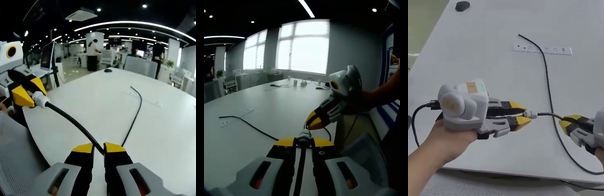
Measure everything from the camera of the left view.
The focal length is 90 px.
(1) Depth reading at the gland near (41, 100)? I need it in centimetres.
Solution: Around 10.2 cm.
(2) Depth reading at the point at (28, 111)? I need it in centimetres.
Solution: Around 40.0 cm.
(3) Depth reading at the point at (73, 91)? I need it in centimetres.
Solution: Around 60.1 cm.
